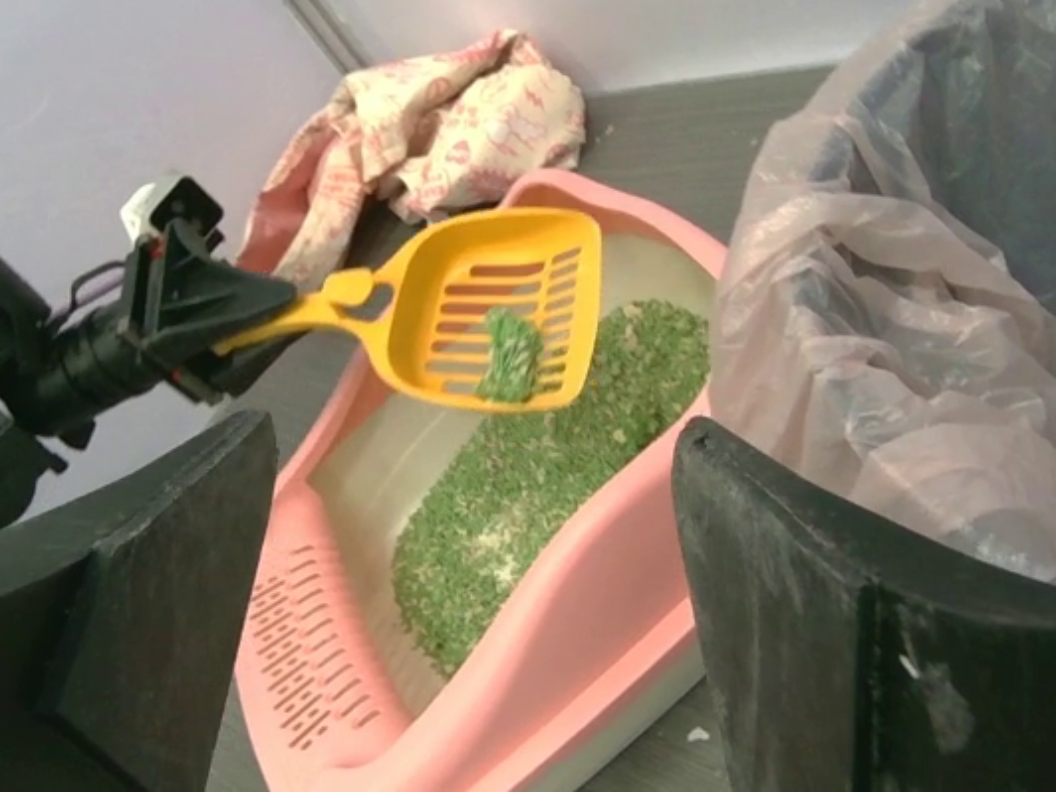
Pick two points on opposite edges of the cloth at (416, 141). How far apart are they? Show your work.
Actual size ≈ 34.5 cm
Endpoints: (248, 220), (563, 74)
Size in pixels = √((563 − 248)² + (220 − 74)²) = 347 px
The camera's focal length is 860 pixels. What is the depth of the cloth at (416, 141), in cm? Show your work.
Distance = focal length × actual size / size in pixels = 860 × 34.5 / 347 = 85.5 cm
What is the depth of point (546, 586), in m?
0.348
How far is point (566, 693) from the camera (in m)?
0.363
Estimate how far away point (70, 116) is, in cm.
82.9
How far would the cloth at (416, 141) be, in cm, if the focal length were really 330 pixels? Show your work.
Distance = focal length × actual size / size in pixels = 330 × 34.5 / 347 = 32.8 cm
